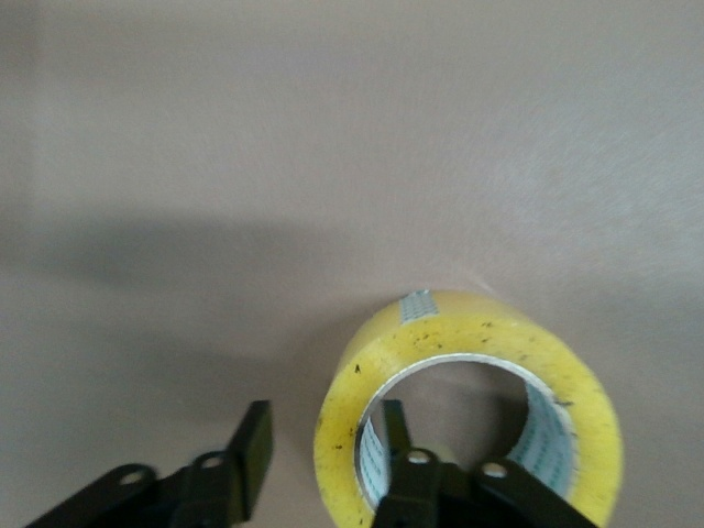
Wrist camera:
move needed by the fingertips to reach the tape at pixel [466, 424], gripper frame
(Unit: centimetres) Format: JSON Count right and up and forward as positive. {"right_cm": 6.3, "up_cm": -1.6, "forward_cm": 2.9}
